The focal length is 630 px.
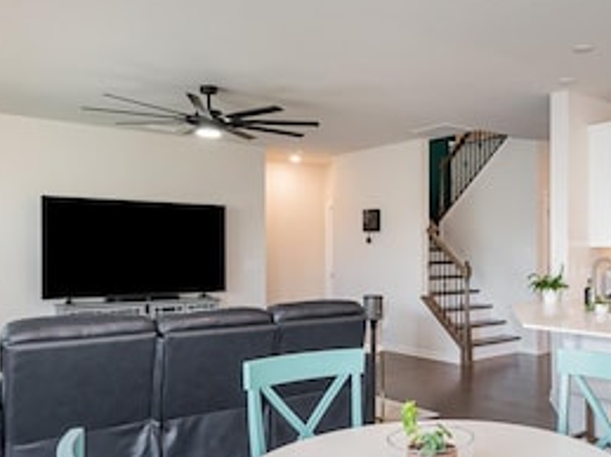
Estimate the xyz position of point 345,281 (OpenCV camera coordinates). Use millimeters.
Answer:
(673, 794, 9478)

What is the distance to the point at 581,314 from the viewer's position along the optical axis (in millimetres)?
3959

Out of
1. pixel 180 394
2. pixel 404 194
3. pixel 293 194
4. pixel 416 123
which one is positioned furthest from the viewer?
pixel 293 194

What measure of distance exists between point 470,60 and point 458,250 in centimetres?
465

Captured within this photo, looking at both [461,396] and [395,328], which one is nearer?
[461,396]

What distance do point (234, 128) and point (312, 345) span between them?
2.50 metres

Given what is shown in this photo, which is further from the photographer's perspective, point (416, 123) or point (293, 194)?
point (293, 194)

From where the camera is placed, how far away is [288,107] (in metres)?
6.43

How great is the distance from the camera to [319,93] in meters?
5.72

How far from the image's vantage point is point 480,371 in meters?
6.68

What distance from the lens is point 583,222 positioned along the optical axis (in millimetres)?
4974

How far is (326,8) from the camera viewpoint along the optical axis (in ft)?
12.0

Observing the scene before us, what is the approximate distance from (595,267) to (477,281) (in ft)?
10.4

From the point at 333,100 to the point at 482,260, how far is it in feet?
11.4

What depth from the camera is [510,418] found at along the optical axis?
4.64 m

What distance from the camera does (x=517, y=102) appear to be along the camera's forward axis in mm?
5526

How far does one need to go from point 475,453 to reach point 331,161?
8236mm

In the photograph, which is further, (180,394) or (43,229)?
(43,229)

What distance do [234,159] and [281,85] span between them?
3.01 metres

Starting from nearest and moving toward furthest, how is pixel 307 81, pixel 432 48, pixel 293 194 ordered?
pixel 432 48 < pixel 307 81 < pixel 293 194

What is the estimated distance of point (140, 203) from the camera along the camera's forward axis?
781cm

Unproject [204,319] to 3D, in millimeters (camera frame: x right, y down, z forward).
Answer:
(-485, 492, 3617)

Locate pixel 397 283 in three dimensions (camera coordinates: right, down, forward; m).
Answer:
(1.27, 0.74, 8.37)
